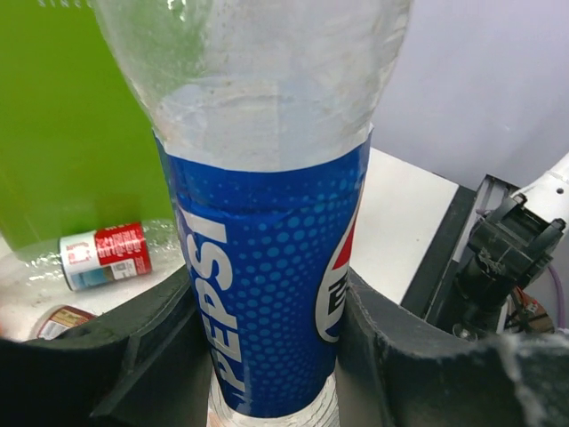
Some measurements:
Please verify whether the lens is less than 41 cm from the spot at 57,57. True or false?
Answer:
True.
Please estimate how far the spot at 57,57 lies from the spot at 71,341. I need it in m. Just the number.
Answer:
0.33
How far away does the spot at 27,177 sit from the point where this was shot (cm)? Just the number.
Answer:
39
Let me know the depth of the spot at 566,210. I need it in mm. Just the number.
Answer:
408
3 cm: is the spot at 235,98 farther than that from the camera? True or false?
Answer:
True.
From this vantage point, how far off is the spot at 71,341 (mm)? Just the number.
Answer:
64
